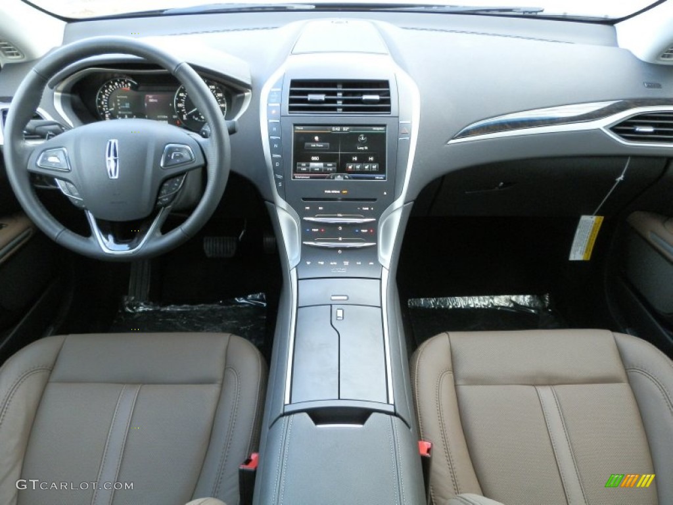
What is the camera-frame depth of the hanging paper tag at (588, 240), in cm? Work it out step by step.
Opposite edges: (592, 215), (577, 261)
Physical size parallel to the image plane: about 17.2 cm
Size in the image = sqrt((592 - 577)^2 + (261 - 215)^2) = 48 px
Focal length: about 520 px
Distance from the camera = focal length * physical size / size in the image = 520 * 17.2 / 48 = 186.3 cm
